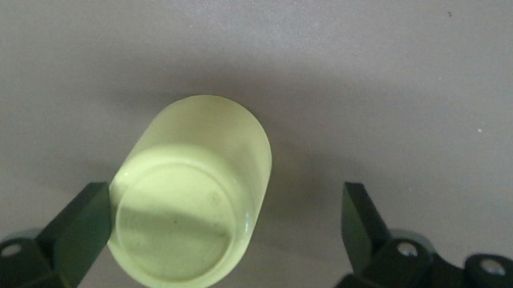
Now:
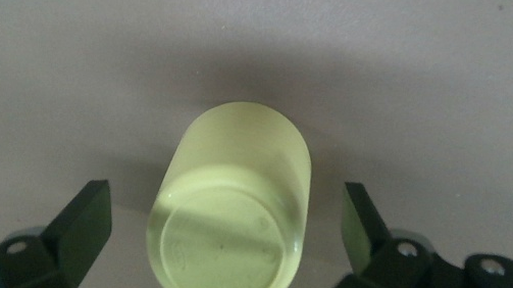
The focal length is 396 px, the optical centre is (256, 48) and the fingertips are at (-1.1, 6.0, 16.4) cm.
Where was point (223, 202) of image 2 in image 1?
[179, 177]
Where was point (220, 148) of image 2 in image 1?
[181, 131]
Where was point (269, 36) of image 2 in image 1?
[235, 36]
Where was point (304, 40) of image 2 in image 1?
[268, 40]
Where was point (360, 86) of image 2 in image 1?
[320, 84]
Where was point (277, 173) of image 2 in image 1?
[234, 155]
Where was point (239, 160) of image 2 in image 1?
[197, 141]
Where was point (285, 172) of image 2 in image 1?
[242, 155]
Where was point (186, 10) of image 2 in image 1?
[155, 9]
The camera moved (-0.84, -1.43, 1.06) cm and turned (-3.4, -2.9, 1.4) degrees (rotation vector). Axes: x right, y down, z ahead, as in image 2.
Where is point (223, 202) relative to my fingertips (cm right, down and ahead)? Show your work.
Same point in image 1: (179, 177)
Lens distortion: small
With the camera's turn undone = (179, 177) rotated by (3.4, 2.9, -1.4) degrees = (204, 152)
Parallax in y = 152 - 202 = -50 px
Pixels from centre = 152 - 48 = 104 px
Depth = (focal length * move down - pixels from centre * move ahead) / parallax = (396 * (-1.43) - 104 * 1.06) / (-50) = (-566.28 - 110.24) / (-50) = -676.52 / (-50) = 13.5 cm
Right of the camera = (x - centre x) * depth / focal length = (223 - 256) * 13.5 / 396 = -1.1 cm
Down from the camera = (y - centre y) * depth / focal length = (202 - 48) * 13.5 / 396 = 5.2 cm
From the fingertips = (right, down, depth) - fingertips = (-1.1, 5.2, 13.5) - (-1.1, 6.0, 16.4) = (0.0, -0.8, -2.9) cm
Is that point where the fingertips would close? maybe
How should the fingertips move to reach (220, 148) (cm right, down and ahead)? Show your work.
Same point in image 1: (181, 131)
Lens distortion: small
With the camera's turn undone = (181, 131) rotated by (3.4, 2.9, -1.4) degrees = (204, 108)
Parallax in y = 108 - 148 = -40 px
Pixels from centre = 108 - 48 = 60 px
Depth = (focal length * move down - pixels from centre * move ahead) / parallax = (396 * (-1.43) - 60 * 1.06) / (-40) = (-566.28 - 63.6) / (-40) = -629.88 / (-40) = 15.7 cm
Right of the camera = (x - centre x) * depth / focal length = (220 - 256) * 15.7 / 396 = -1.4 cm
Down from the camera = (y - centre y) * depth / focal length = (148 - 48) * 15.7 / 396 = 4.0 cm
From the fingertips = (right, down, depth) - fingertips = (-1.4, 4.0, 15.7) - (-1.1, 6.0, 16.4) = (-0.3, -2.0, -0.7) cm
Is that point where the fingertips would close? no
